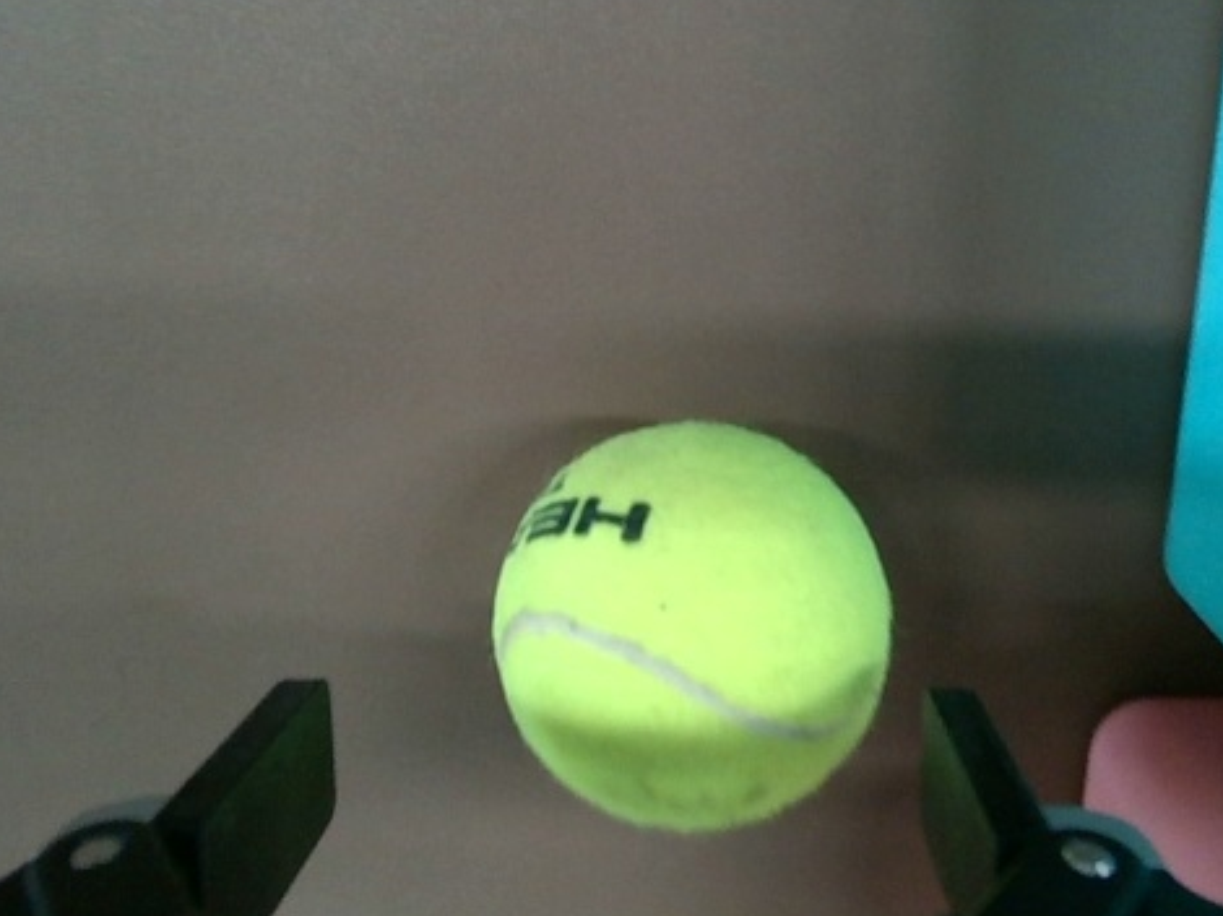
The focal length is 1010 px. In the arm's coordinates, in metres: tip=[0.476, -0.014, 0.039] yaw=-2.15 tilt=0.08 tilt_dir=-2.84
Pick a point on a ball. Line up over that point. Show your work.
Ball: pixel (693, 625)
Spot straight below the gripper: (635, 711)
Gap right in the image: about 0.009 m
Gap up in the image: about 0.023 m
Image right, in the arm's axes = (cos(yaw), sin(yaw)) = (cos(-2.15), sin(-2.15)) = (-0.547, -0.837)
Image up, in the arm's axes = (-sin(yaw), cos(yaw)) = (0.837, -0.547)
Move = gap right * image right + gap up * image up = 0.009 * (-0.547, -0.837) + 0.023 * (0.837, -0.547) = (0.014, -0.020) m
Target = tip + move = (0.476, -0.014) + (0.014, -0.020) = (0.490, -0.034) m
Distance to move = sqrt(0.014^2 + (-0.020)^2) = 0.024 m
Already lined up (within 0.02 m)? 0.024 >= 0.02, so no
